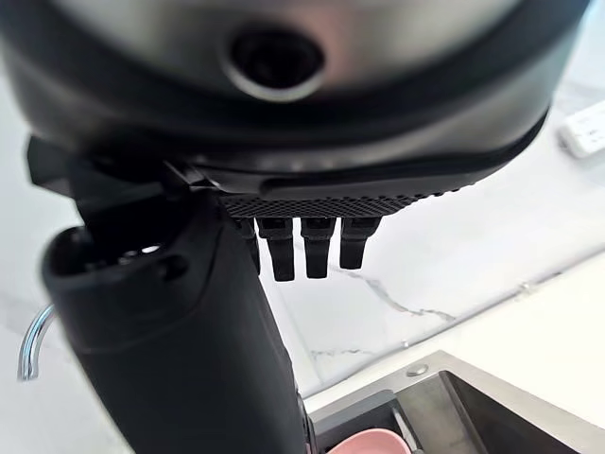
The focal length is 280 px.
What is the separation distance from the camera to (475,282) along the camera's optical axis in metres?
0.536

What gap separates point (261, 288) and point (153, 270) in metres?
0.035

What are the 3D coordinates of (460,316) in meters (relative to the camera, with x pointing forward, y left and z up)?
(0.536, -0.300, -0.148)

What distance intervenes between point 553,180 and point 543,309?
0.829 ft

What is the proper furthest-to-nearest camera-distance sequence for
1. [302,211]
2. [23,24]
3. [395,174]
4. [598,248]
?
[598,248]
[302,211]
[395,174]
[23,24]

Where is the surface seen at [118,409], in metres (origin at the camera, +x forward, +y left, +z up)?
(0.056, 0.036, -0.034)

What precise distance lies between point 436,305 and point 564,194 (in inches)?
12.23

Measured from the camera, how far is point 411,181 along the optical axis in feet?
0.202

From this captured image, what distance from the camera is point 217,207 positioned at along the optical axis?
0.065 m

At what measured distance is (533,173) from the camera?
1.735 ft

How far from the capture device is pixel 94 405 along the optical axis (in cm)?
59.9

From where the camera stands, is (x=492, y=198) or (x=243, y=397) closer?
(x=243, y=397)

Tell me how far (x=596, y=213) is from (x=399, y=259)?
363mm

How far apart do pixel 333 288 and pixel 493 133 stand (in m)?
0.526

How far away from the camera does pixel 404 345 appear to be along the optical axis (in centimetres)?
53.4

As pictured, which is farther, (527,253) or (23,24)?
(527,253)

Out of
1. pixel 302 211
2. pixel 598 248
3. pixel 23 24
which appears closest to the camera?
pixel 23 24

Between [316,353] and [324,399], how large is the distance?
0.292 ft

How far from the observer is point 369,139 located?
5.3cm

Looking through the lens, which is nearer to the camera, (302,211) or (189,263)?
(189,263)

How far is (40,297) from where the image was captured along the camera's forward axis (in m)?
0.551

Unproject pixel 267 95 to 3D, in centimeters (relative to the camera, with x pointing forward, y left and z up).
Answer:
(4.7, 0.6, 2.4)

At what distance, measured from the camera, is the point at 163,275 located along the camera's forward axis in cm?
5.2
